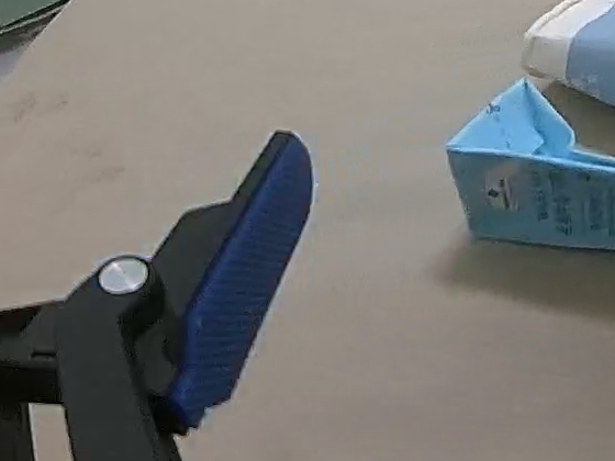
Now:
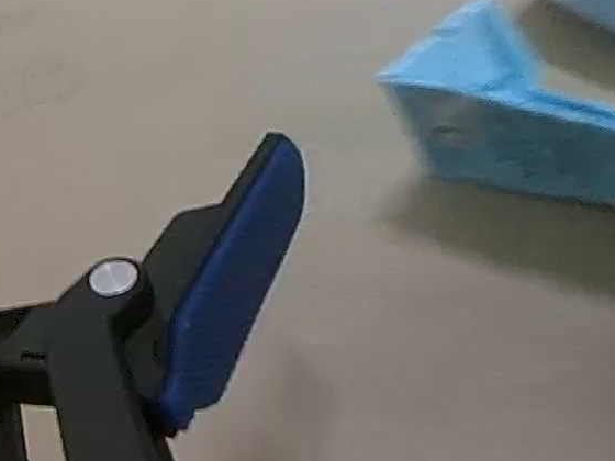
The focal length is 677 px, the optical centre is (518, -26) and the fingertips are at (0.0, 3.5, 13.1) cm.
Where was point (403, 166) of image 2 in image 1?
[452, 230]
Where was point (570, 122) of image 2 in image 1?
[607, 175]
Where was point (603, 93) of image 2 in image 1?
out of view
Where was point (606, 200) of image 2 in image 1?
out of view
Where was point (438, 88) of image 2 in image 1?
[495, 153]
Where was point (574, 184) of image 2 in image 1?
[605, 236]
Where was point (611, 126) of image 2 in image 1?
out of view
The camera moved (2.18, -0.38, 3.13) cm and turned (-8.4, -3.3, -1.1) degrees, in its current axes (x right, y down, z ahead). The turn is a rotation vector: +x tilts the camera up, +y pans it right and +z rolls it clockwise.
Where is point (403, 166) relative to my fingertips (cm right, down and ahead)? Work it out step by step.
Same point in image 1: (452, 230)
Lens distortion: large, but it mostly cancels out here
Without the rotation = (452, 230) rotated by (8.4, 3.3, 1.1) degrees = (489, 120)
Parallax in x = 489 − 403 = 86 px
Pixels from centre = 489 − 518 = -29 px
Depth = (focal length × move right − pixels from centre × move ahead) ÷ parallax = (677 × 2.18 − (-29) × 3.13) ÷ 86 = (1475.86 − (-90.77)) ÷ 86 = 1566.63 ÷ 86 = 18.2 cm
Right of the camera ≈ -3.2 cm
Down from the camera ≈ 5.4 cm
From the fingertips = (right, down, depth) − fingertips = (-3.2, 5.4, 18.2) − (0.0, 3.5, 13.1) = (-3.2, 1.9, 5.1) cm
Between the fingers? no
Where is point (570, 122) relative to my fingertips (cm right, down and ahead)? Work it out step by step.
Same point in image 1: (607, 175)
Lens distortion: small
Without the rotation = (607, 175) rotated by (8.4, 3.3, 1.1) degrees = (641, 74)
Parallax in x = 641 − 570 = 71 px
Pixels from centre = 641 − 518 = 123 px
Depth = (focal length × move right − pixels from centre × move ahead) ÷ parallax = (677 × 2.18 − 123 × 3.13) ÷ 71 = (1475.86 − 384.99) ÷ 71 = 1090.87 ÷ 71 = 15.4 cm
Right of the camera = (x − centre x) × depth ÷ focal length = (570 − 518) × 15.4 ÷ 677 = 1.2 cm
Down from the camera = (y − centre y) × depth ÷ focal length = (122 − (-26)) × 15.4 ÷ 677 = 3.4 cm
From the fingertips = (right, down, depth) − fingertips = (1.2, 3.4, 15.4) − (0.0, 3.5, 13.1) = (1.2, -0.1, 2.3) cm
Between the fingers? no
